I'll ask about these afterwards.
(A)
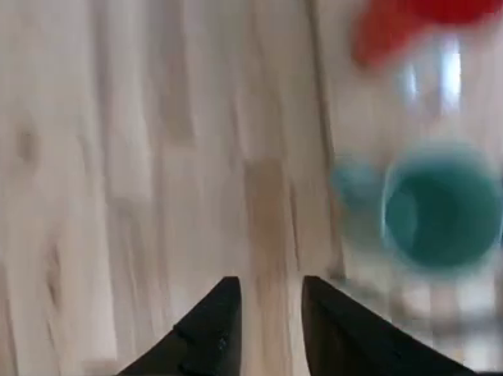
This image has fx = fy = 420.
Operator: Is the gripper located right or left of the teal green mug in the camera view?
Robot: left
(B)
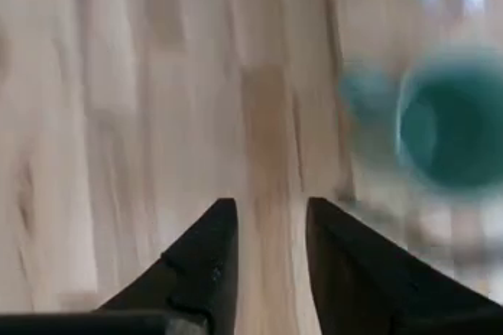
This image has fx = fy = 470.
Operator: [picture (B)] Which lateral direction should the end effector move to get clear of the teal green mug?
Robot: left
